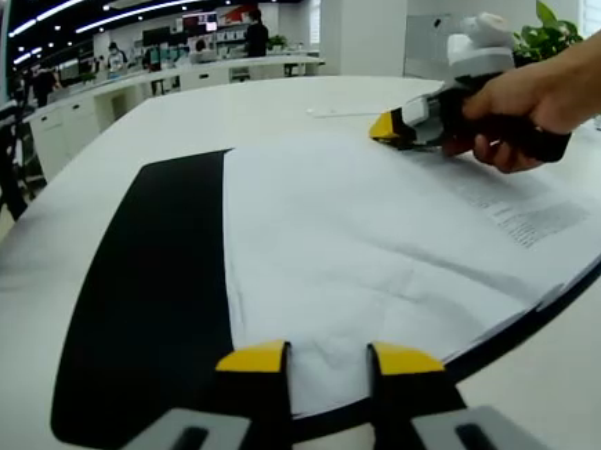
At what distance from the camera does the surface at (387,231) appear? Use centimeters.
Approx. 18.6 centimetres
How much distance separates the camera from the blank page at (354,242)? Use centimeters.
Approx. 18.0 centimetres
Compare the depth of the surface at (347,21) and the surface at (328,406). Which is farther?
The surface at (347,21)
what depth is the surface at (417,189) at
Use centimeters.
Approx. 22.6 centimetres
